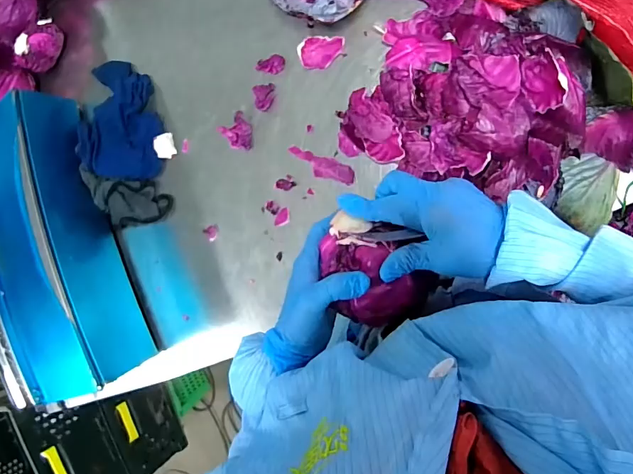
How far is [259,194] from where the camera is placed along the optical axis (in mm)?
607

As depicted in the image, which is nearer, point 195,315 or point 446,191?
point 446,191

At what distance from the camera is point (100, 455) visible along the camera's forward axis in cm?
98.6

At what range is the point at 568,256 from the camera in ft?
1.005

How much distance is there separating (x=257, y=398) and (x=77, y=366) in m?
0.326

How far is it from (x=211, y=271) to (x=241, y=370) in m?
0.258

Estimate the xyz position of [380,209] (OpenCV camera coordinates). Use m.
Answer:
(0.052, -0.023, 0.354)

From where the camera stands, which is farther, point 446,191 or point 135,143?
point 135,143

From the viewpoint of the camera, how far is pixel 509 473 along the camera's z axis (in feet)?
0.581

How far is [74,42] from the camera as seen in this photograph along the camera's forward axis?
2.301 ft

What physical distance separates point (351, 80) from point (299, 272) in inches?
11.24

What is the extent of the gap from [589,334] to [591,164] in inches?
12.99

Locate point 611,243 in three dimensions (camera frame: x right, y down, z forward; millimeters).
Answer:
(244, 3, 303)

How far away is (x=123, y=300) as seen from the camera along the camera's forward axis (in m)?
0.665

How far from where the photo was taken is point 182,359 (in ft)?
2.245

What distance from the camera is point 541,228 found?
310mm

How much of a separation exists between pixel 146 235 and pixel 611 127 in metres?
0.683

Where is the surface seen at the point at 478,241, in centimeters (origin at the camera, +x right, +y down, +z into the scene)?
(12.3, 0.3, 31.7)

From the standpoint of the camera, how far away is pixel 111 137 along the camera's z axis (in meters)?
0.634

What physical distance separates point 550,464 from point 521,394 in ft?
0.167
